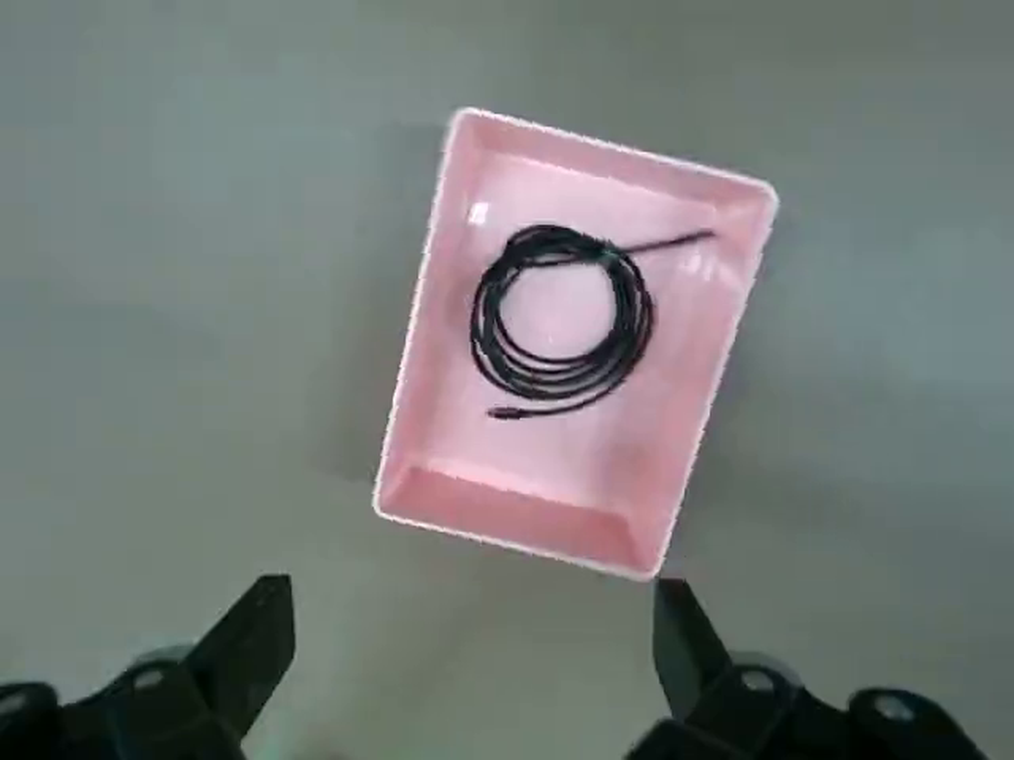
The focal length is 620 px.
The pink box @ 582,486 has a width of 248 millimeters.
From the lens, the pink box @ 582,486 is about 604 millimeters away.
